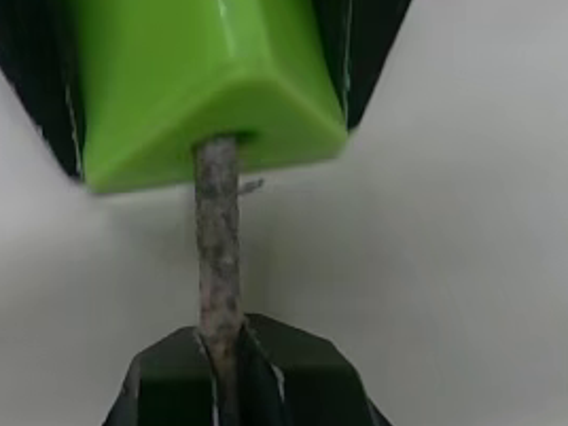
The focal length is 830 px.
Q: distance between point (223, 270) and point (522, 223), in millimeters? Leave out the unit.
40

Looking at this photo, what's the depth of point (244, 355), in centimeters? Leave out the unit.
9.3

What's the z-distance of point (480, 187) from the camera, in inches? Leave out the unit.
4.4

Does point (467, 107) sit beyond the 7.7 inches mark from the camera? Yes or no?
no

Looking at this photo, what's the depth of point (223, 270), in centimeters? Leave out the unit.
9.6

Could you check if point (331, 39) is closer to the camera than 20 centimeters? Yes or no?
yes

